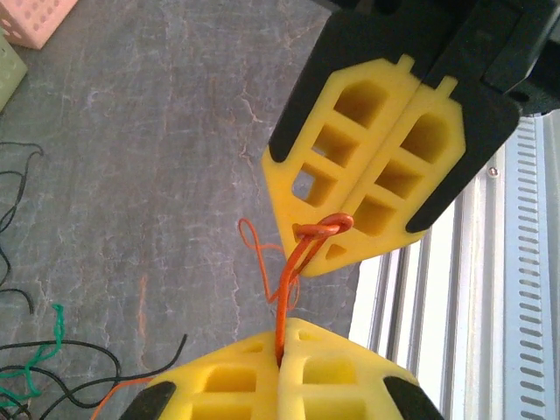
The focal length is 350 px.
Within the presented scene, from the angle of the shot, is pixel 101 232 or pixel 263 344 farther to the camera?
pixel 101 232

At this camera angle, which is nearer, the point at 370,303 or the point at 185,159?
the point at 370,303

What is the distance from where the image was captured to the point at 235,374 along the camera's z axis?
0.071 m

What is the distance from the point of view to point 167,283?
312 millimetres

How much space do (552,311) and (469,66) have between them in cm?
33.1

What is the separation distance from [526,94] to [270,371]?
0.360ft

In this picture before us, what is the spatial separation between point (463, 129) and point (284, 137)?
0.142ft

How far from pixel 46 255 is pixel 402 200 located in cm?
34.1

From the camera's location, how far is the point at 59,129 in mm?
374

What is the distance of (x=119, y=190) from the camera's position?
347 mm

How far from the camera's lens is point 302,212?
0.095 metres

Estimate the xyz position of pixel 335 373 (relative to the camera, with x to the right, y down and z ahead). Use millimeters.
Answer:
(12, 34, 71)

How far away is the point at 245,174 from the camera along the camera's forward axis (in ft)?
1.164

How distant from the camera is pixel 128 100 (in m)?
0.390

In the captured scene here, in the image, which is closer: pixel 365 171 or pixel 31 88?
pixel 365 171

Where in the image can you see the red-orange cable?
(291, 272)

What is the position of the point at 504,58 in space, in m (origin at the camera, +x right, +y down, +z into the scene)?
(0.051, -0.034, 0.076)

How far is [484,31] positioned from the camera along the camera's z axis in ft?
0.244
